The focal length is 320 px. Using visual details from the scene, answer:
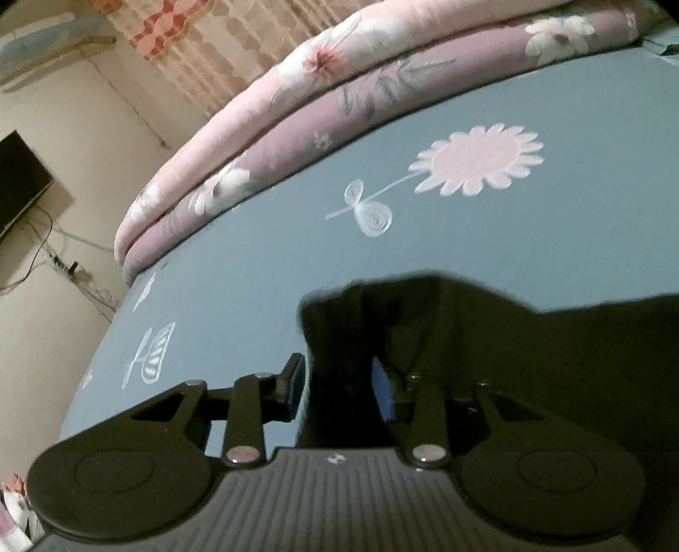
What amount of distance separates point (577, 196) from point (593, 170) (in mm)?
40

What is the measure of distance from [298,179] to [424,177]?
0.924ft

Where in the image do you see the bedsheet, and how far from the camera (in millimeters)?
(466, 255), 209 millimeters

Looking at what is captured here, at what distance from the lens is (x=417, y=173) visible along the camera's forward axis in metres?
0.31

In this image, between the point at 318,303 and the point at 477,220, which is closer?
the point at 318,303

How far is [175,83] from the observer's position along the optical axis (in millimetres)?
1665

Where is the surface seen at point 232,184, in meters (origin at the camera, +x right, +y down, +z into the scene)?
(-0.218, -0.214, 0.616)

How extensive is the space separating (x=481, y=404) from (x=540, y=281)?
0.12m

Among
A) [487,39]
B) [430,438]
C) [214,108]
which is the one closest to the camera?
[430,438]

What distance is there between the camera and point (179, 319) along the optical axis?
1.413 ft

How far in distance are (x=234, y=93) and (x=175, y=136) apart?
0.52 m

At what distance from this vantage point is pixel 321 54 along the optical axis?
1.441 feet

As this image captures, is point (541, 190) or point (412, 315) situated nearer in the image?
point (412, 315)

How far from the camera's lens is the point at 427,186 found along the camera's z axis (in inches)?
11.36

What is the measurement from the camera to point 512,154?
246 millimetres

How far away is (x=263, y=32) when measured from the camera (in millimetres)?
1387

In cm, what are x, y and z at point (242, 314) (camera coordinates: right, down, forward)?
(-10.1, 3.0, 33.1)

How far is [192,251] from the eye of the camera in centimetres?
62.5
